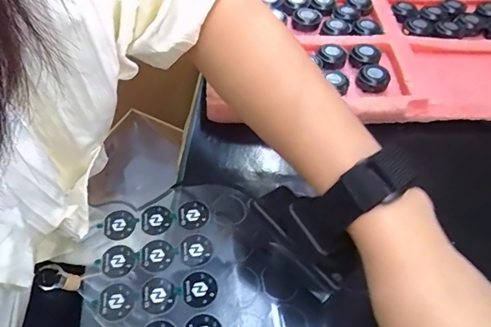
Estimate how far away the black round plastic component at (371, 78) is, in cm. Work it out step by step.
Opposite edges: (355, 78), (390, 78)
True span ~ 3.2 cm
Apparent span = 390 - 355 = 35 px
Focal length ~ 410 px
Distance = focal length * true span / apparent span = 410 * 3.2 / 35 = 37.5 cm
